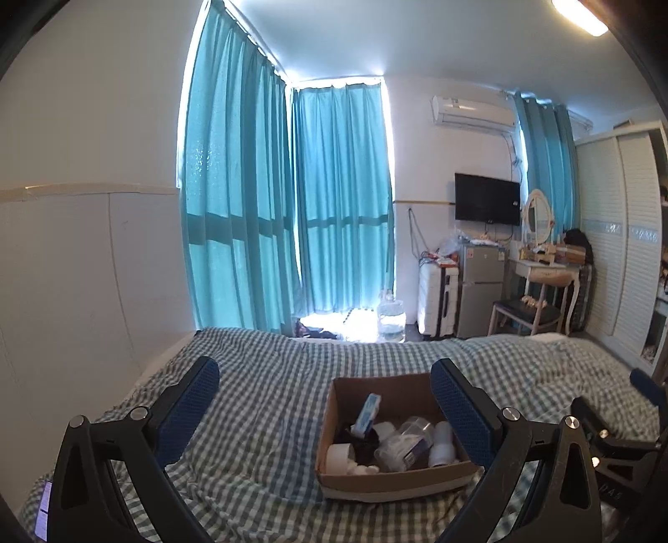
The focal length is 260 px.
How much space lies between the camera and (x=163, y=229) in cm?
74.3

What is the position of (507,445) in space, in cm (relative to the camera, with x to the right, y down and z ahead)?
(5.2, 4.6, 4.8)

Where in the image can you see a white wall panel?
(82, 270)

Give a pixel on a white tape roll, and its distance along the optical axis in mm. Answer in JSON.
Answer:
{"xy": [340, 454], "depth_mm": 299}

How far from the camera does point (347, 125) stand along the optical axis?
2.165 meters

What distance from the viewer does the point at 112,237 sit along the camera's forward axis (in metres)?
0.522

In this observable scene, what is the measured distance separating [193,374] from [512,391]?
52.0 cm

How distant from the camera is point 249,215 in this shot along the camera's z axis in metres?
1.484

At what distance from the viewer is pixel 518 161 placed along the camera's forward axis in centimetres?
179.9

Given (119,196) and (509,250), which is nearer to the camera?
(119,196)

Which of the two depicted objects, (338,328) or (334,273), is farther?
(334,273)

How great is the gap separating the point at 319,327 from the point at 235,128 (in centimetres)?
173.1

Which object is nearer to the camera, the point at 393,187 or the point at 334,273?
the point at 393,187

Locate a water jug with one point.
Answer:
[390,317]

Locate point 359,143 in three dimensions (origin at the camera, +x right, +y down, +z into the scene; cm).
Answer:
(34.2, -137.9, 219.7)

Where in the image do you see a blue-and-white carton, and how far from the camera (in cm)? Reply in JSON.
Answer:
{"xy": [366, 411], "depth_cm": 35.7}

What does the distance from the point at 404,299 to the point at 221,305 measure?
1742mm

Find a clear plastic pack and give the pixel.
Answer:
[407, 442]

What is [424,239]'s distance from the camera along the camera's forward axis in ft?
7.310

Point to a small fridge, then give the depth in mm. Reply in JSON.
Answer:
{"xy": [480, 287], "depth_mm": 1834}

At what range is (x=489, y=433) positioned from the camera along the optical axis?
5.8 cm

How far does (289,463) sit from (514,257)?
247.0 cm
